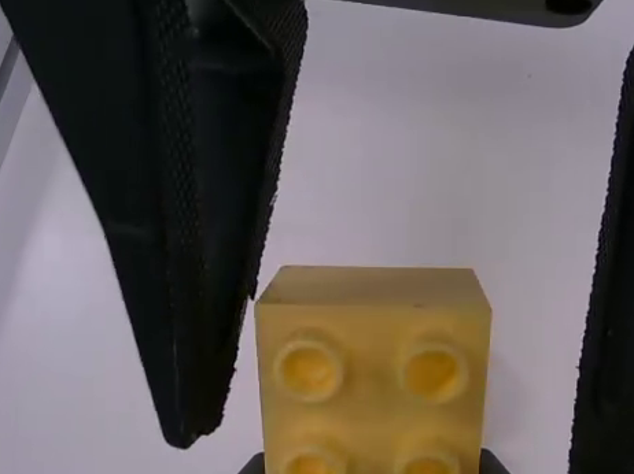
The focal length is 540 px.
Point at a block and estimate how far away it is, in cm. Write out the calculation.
Location: (373, 354)
Opposite edges: (261, 397), (483, 400)
Size in the image = √((483 - 261)² + (400 - 397)²) = 222 px
Physical size ≈ 2.9 cm
Depth = focal length · physical size / size in the image = 540 · 2.9 / 222 = 7.1 cm
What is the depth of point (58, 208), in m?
0.295
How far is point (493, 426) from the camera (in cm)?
26.7
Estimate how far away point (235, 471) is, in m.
0.265
